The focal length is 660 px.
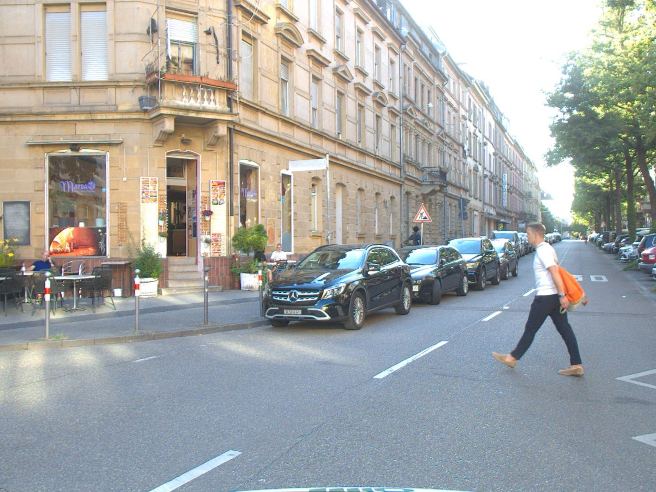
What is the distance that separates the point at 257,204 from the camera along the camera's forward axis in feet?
71.0

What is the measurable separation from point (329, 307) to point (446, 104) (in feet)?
141

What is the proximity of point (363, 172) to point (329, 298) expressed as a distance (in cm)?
2038

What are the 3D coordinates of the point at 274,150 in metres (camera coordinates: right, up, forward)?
(-1.82, 3.10, 22.48)

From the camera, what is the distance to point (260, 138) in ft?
69.7

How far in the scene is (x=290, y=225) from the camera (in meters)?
24.1

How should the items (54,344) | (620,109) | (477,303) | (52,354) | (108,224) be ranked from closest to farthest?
(52,354) → (54,344) → (477,303) → (108,224) → (620,109)

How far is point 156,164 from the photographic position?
18.2m

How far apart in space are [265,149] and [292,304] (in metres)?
11.1

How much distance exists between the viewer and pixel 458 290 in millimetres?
18969

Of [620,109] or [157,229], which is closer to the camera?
[157,229]

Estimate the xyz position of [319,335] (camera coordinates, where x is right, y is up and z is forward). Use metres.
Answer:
(-0.15, -1.47, 11.44)

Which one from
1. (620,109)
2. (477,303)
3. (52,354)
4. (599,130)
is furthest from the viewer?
(620,109)

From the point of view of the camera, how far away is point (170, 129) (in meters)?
17.4

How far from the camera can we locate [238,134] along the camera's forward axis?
20028mm

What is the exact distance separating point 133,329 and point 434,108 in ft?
126

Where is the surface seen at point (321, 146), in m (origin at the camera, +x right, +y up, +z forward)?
(-0.27, 3.82, 26.60)

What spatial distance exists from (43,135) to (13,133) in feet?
2.84

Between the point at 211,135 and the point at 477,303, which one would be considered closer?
the point at 477,303

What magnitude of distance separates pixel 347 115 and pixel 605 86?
39.7 feet

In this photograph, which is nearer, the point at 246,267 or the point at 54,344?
the point at 54,344

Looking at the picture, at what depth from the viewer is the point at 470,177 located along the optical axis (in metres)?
63.4

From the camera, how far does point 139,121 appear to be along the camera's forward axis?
17.9m
